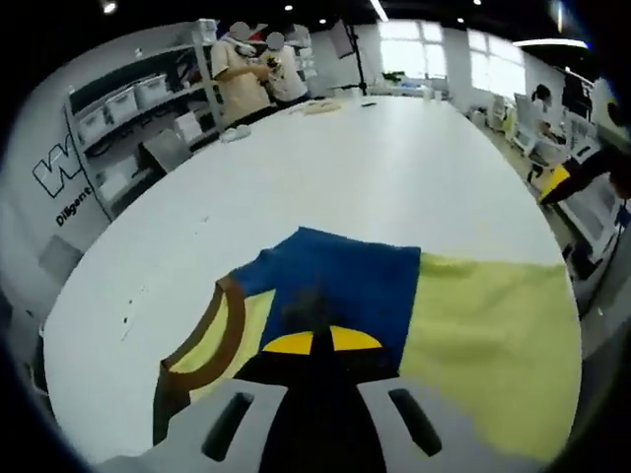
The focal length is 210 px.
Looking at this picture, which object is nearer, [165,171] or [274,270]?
[274,270]

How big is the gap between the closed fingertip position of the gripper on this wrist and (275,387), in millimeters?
71

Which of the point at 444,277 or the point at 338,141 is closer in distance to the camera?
the point at 444,277

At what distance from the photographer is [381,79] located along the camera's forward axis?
2.739 meters

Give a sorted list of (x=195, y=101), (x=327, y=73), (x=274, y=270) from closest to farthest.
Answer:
(x=274, y=270)
(x=195, y=101)
(x=327, y=73)

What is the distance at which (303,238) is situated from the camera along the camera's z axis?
0.821 ft

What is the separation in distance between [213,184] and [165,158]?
1247mm

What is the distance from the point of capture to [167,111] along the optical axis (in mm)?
1717

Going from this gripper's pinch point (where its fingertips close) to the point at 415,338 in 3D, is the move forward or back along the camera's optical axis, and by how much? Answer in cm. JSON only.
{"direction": "forward", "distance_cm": 2.2}

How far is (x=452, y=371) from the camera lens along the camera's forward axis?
4.61 inches

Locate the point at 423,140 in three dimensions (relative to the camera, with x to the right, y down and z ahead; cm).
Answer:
(27.6, -25.8, 47.0)

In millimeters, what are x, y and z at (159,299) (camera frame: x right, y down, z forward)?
(-221, 85, 215)

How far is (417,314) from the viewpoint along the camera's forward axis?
0.529ft

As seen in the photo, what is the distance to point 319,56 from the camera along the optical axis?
342.2 cm

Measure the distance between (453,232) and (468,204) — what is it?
3.12 inches

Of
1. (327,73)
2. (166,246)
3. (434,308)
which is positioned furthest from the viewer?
(327,73)

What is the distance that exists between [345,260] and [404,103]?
1213mm

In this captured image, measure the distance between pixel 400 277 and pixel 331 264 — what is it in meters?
0.071

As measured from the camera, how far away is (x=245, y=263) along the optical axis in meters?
0.243

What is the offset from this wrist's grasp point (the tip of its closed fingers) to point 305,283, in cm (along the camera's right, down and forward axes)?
(-1.2, -0.4, 7.9)

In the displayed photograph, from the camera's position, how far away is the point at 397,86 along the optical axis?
261.2 cm

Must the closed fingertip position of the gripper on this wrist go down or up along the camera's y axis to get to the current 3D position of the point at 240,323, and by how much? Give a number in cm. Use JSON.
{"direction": "down", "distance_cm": 3.3}

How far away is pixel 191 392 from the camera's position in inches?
4.85

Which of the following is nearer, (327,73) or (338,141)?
(338,141)

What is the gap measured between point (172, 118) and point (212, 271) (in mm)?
2780

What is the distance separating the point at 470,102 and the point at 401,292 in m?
5.676

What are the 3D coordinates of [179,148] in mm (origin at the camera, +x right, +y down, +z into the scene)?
(-1196, -754, 1374)
